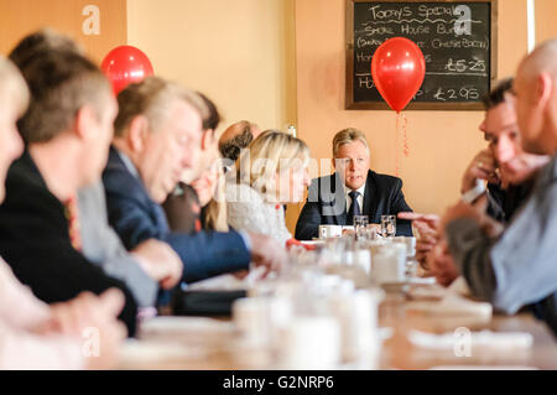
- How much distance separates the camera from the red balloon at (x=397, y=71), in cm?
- The depth is 473.2 cm.
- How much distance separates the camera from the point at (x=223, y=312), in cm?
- The depth is 230.5 cm.
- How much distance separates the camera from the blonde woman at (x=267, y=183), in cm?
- The depth is 350.6 cm.
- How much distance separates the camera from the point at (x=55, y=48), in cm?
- The depth is 213.3 cm.
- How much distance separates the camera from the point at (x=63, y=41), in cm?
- The depth is 215.4 cm.
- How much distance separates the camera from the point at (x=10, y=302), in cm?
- The depth is 201.7 cm.
